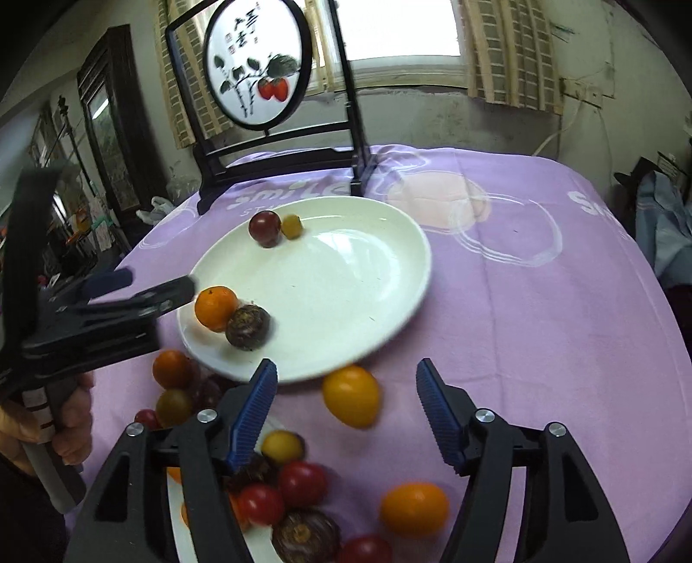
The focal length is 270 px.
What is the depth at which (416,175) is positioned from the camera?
1.293 ft

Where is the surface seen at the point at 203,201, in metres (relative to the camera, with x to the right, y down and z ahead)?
(-0.310, -0.202, 0.490)

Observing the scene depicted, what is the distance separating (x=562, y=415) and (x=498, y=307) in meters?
0.110

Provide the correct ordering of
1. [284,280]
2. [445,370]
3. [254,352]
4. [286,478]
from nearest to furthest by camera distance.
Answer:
[286,478] < [445,370] < [254,352] < [284,280]

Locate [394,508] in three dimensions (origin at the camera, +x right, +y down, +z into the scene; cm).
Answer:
(2.5, 11.2, 10.6)

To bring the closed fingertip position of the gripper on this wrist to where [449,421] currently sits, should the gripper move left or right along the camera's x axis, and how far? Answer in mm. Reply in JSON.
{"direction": "right", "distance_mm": 32}

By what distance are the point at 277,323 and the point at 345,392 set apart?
10.8 centimetres

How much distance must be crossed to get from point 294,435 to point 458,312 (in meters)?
0.162

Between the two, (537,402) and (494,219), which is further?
(494,219)

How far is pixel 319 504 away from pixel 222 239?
307 mm

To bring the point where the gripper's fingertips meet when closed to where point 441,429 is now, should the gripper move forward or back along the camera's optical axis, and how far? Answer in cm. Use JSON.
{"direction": "back", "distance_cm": 5.0}

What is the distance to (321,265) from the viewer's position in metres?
0.281

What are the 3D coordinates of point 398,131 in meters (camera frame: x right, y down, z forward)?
(0.198, -0.638, 0.886)

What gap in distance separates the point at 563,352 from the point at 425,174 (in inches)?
13.33

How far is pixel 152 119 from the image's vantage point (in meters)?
0.982

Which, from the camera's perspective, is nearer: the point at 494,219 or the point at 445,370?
the point at 445,370

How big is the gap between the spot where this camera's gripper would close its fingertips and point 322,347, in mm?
83

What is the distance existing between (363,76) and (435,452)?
1111 mm

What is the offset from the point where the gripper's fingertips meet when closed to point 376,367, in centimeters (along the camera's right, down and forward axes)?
(2.1, 1.8, 6.6)

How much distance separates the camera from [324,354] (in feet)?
0.668

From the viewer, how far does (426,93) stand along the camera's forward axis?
2.427ft

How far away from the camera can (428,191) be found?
354mm

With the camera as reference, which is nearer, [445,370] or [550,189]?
[445,370]

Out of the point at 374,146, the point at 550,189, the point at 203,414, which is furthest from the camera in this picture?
the point at 374,146

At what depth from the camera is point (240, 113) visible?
15.92 inches

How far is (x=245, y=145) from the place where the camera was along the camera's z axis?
0.432 meters

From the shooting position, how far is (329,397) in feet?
0.521
